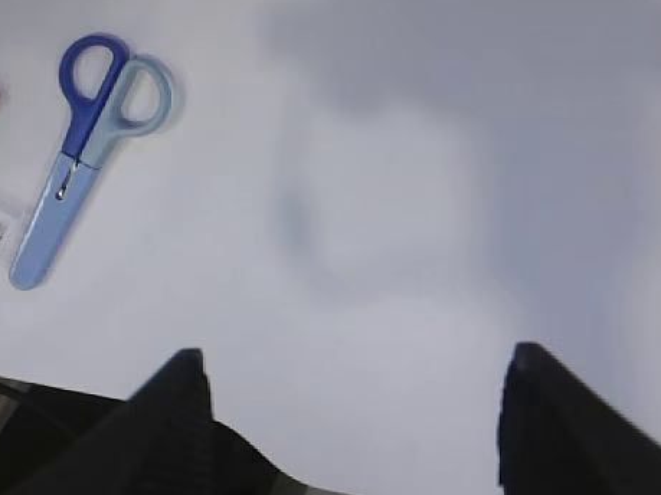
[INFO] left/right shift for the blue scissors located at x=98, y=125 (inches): 4 left
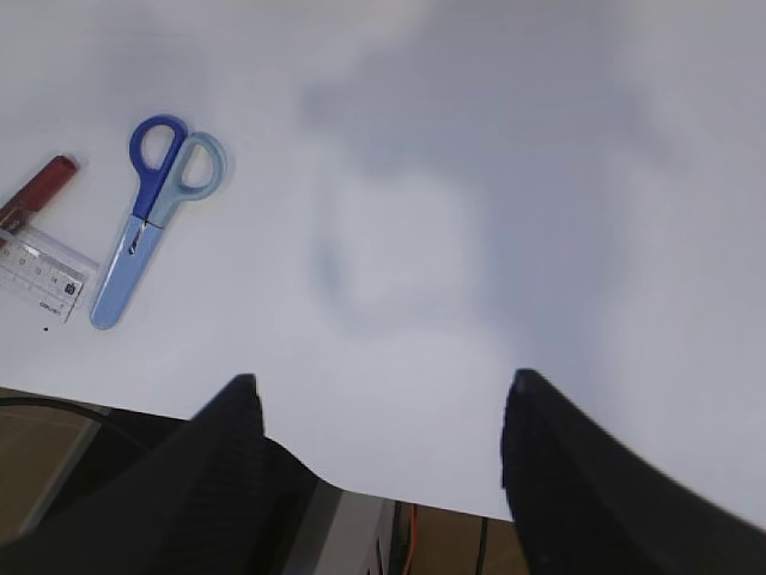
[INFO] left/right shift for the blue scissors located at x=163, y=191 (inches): 4 left
